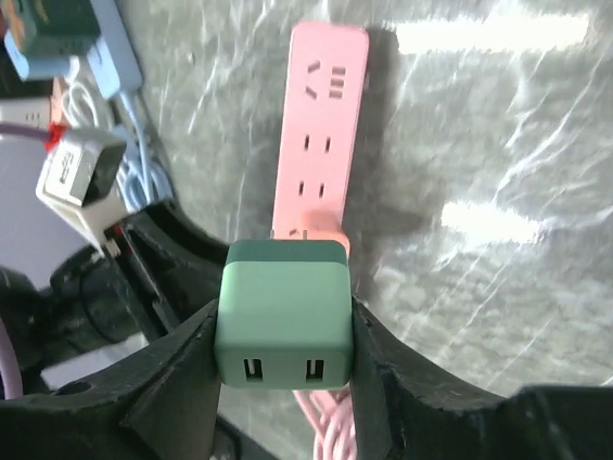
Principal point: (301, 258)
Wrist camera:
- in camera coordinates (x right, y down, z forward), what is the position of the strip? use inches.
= (0.5, -2.9, 9.6)
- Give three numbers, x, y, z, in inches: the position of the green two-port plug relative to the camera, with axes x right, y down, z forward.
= (-0.2, 0.8, 4.8)
